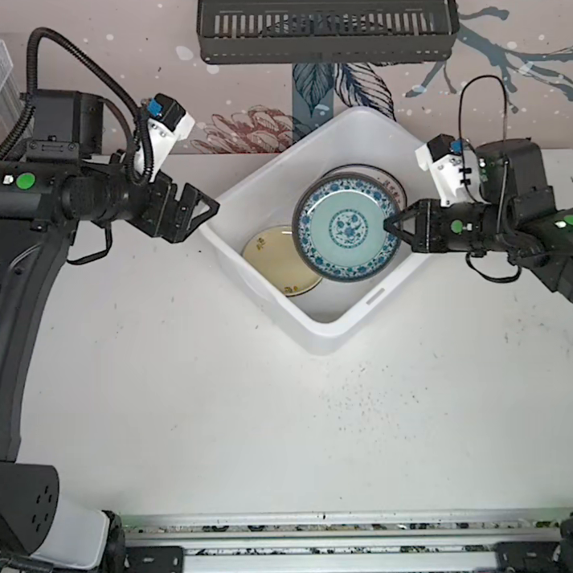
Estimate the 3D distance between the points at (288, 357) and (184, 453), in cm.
21.5
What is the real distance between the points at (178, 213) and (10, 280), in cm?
21.9
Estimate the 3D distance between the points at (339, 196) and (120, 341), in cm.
45.7
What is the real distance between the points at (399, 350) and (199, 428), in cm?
34.1
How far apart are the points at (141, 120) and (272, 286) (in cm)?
35.6
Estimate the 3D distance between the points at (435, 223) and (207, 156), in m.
0.679
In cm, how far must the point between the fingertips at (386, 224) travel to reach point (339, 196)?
7.5
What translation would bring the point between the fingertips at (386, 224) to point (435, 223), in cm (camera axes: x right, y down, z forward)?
4.5, -0.4, -9.4
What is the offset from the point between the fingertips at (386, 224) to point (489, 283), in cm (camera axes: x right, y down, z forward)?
10.5, 6.7, -10.6
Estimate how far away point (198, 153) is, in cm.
126.7
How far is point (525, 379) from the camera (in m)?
0.935
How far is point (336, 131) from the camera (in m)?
1.089
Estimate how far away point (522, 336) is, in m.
0.980
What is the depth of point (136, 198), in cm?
62.4
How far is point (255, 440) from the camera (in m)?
0.862
